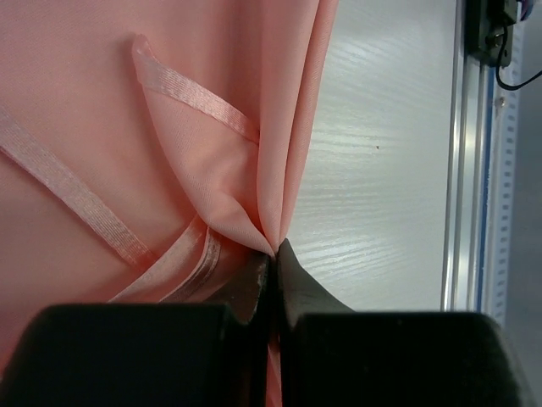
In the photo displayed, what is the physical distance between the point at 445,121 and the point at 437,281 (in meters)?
0.125

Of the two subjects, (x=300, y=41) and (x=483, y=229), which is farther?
(x=483, y=229)

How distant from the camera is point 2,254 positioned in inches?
3.76

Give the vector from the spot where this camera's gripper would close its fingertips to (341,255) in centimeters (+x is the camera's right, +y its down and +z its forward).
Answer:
(3.9, 1.0, 4.0)

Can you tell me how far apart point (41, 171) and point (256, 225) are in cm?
7.3

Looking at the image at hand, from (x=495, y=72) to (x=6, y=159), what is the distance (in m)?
0.356

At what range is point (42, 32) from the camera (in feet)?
0.322

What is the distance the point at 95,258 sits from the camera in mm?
111

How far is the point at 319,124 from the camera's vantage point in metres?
0.172

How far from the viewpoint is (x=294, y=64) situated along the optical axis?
0.133m

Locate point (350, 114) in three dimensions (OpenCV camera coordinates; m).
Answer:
(0.042, -0.050, 0.186)

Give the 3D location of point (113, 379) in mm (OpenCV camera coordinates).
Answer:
(-15, 16, 31)

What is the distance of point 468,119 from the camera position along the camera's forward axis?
0.273m

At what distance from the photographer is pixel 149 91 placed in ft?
0.370

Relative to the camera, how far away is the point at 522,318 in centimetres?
35.0

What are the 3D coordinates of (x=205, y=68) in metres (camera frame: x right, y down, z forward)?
(-0.027, -0.053, 0.127)

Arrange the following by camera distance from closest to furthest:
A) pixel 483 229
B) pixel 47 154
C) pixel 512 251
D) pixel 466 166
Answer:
pixel 47 154, pixel 466 166, pixel 483 229, pixel 512 251

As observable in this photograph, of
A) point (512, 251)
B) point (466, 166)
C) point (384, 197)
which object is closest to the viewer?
point (384, 197)

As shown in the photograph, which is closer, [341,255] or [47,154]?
[47,154]

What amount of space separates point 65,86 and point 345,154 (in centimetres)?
13.3

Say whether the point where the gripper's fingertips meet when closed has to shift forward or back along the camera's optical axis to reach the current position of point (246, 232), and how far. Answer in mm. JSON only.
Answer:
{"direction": "back", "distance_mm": 24}

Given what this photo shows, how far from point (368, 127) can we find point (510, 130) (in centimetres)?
22.0

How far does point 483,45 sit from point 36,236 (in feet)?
1.042

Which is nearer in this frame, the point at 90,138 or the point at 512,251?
the point at 90,138

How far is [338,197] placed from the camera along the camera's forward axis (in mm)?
184

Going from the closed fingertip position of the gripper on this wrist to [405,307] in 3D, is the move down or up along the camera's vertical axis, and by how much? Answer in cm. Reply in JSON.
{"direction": "down", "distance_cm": 5.4}

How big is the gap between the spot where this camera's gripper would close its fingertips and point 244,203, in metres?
0.029
